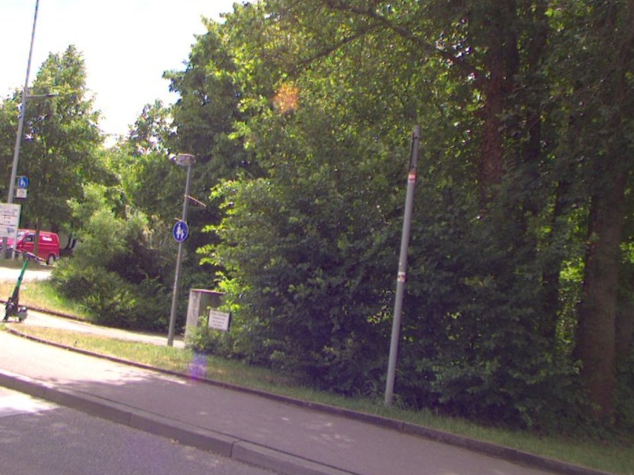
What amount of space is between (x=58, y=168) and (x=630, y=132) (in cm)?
2195

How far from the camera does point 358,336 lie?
9.22m

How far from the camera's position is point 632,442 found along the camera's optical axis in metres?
9.25

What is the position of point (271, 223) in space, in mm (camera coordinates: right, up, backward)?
(-624, 179, -9810)

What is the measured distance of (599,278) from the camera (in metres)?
9.72

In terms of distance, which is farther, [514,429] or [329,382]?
[329,382]

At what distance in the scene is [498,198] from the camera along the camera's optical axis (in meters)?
8.48

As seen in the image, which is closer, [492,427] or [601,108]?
[601,108]

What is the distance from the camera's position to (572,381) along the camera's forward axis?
880 centimetres

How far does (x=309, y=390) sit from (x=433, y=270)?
2.09 meters

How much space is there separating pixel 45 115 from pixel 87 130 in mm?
1622

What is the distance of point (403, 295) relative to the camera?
9464 mm

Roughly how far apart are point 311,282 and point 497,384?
233cm

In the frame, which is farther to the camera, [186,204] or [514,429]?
[186,204]

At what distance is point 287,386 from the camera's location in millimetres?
9164

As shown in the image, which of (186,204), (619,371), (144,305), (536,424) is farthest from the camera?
(186,204)

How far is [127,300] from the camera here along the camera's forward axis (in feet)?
65.3

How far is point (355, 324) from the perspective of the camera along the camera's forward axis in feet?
30.2

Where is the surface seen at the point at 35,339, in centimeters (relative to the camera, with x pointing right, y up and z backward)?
(-388, -135, -964)

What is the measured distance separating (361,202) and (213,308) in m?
7.00

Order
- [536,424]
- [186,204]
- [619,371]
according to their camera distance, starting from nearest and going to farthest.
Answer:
[536,424] → [619,371] → [186,204]

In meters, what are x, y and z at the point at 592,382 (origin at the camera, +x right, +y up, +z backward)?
(3.33, -1.71, -9.56)

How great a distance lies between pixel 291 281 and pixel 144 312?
11974mm
